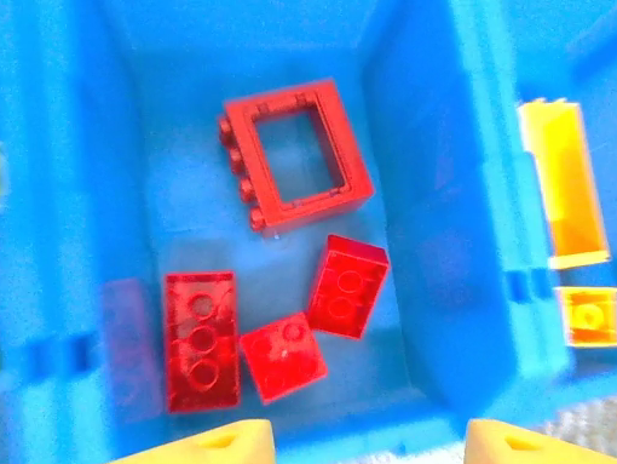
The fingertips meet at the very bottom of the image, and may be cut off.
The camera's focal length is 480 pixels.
Question: Is the blue bin at (105, 78) beyond where the jaws end up after a 30 centimetres advance along their pointing direction? Write 1 for yes and 0 for no.
Answer: 0

Question: In camera terms, does the TCP go up or down to point at the blue bin at (105, 78)?
Answer: up

Question: How far do the fingertips need to slide left or right to match up with the blue bin at (105, 78)? No need to be exact.
Answer: left: 10 centimetres

